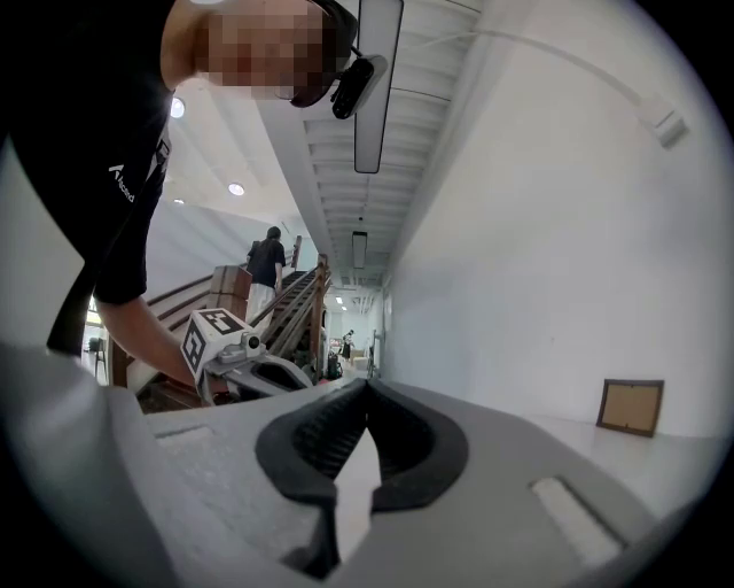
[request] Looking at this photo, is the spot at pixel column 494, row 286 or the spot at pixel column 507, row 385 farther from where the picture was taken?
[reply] The spot at pixel column 494, row 286.
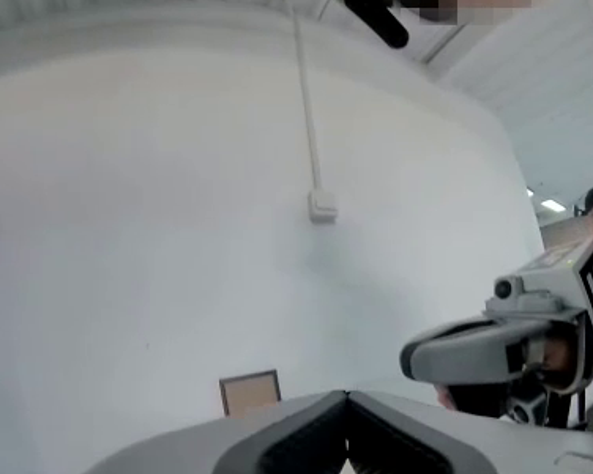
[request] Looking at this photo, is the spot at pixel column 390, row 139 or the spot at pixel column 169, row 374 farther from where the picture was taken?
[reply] The spot at pixel column 390, row 139.
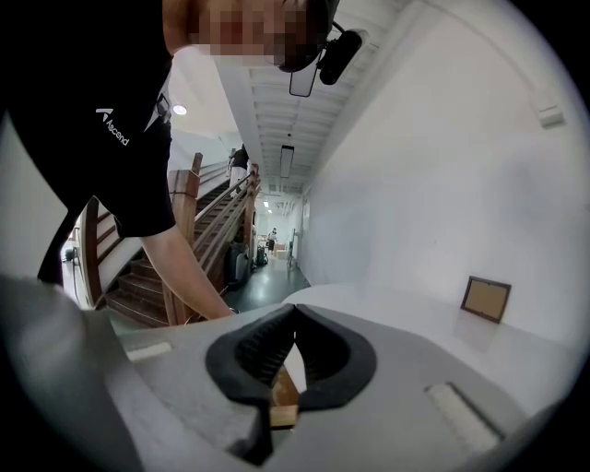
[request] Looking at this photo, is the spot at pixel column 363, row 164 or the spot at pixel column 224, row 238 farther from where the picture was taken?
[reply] The spot at pixel column 224, row 238.
